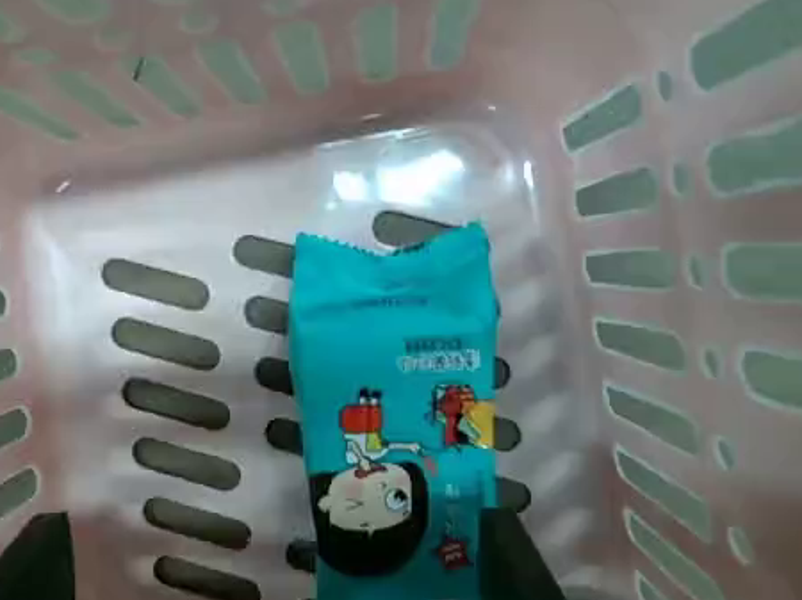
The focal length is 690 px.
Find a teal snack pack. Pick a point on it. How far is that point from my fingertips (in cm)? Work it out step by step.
Where the fingertips would meet: at (281, 515), depth: about 15.6 cm
Teal snack pack: at (396, 447), depth: about 16.6 cm
Ahead = object depth - fingertip depth = 16.6 - 15.6 = 1.0 cm
Right of the fingertips: about 2.7 cm
Down from the fingertips: about -1.3 cm
Straight-line distance = sqrt(ahead^2 + right^2 + down^2) = sqrt(1.0^2 + 2.7^2 + (-1.3)^2) = 3.2 cm
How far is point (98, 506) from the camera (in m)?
0.206
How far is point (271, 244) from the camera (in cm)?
20.2
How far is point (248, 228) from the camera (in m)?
0.202
